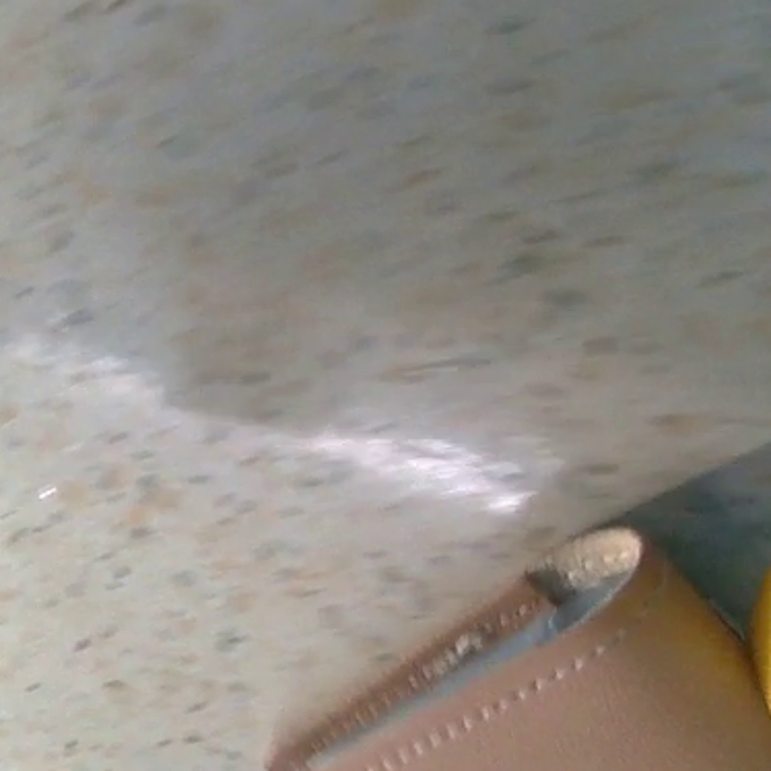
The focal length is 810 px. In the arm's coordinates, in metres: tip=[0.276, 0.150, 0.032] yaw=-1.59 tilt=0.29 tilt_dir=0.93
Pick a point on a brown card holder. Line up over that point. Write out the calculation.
Brown card holder: at (582, 691)
Going straight down, the gripper lands at: (387, 503)
Gap right in the image: about 0.026 m
Gap up in the image: about -0.009 m
Image right, in the arm's axes = (cos(yaw), sin(yaw)) = (cos(-1.59), sin(-1.59)) = (-0.019, -1.000)
Image up, in the arm's axes = (-sin(yaw), cos(yaw)) = (1.000, -0.019)
Move = gap right * image right + gap up * image up = 0.026 * (-0.019, -1.000) + (-0.009) * (1.000, -0.019) = (-0.009, -0.026) m
Goal = tip + move = (0.276, 0.150) + (-0.009, -0.026) = (0.267, 0.124) m
Length of the move = sqrt((-0.009)^2 + (-0.026)^2) = 0.028 m
Lined up before moving (within 0.02 m)? 0.028 >= 0.02, so no
